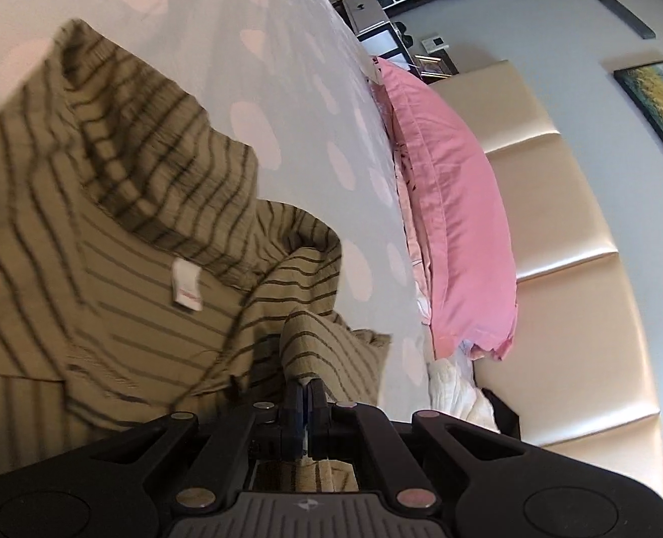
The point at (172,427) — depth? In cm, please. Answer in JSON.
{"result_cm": 7.6}
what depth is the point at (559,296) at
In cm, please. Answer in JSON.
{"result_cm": 86.1}
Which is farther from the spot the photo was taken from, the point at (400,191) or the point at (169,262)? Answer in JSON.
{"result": "point at (400,191)"}
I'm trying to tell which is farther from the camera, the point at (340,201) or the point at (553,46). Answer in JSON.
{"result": "point at (553,46)"}
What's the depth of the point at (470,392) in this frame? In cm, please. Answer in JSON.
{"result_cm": 52.9}
